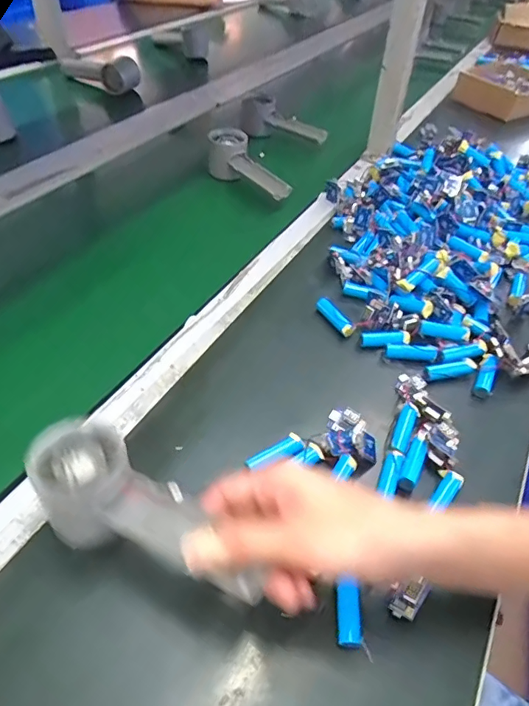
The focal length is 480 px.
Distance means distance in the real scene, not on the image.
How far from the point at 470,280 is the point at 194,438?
33.6 cm

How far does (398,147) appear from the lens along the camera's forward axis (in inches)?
30.15

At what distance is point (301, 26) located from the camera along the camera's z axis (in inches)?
52.98

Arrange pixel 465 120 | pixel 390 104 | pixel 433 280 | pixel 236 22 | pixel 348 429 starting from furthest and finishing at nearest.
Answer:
pixel 236 22, pixel 465 120, pixel 390 104, pixel 433 280, pixel 348 429

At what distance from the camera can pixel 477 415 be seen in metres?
0.443

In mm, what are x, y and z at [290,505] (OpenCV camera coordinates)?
(15, 88, 277)

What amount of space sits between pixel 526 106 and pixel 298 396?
84.4 cm

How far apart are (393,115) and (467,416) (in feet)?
1.658

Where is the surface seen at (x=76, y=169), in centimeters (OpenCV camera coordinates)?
(-25.9, -25.2, 66.4)

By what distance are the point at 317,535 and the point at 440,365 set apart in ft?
0.878

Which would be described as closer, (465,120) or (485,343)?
(485,343)

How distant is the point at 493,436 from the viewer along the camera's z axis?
430 mm

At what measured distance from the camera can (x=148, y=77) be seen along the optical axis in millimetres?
1522

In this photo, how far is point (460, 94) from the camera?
96.7 centimetres

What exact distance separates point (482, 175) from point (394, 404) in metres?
0.420

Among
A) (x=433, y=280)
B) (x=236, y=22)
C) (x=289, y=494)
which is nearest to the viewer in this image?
(x=289, y=494)

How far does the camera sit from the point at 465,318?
51.4cm

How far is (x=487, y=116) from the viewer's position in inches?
38.29

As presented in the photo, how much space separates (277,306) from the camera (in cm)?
52.5

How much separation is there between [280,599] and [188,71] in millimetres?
1112

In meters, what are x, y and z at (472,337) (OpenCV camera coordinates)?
(0.215, -0.016, 0.497)

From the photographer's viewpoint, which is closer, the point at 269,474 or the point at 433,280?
the point at 269,474

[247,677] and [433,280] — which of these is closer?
[247,677]
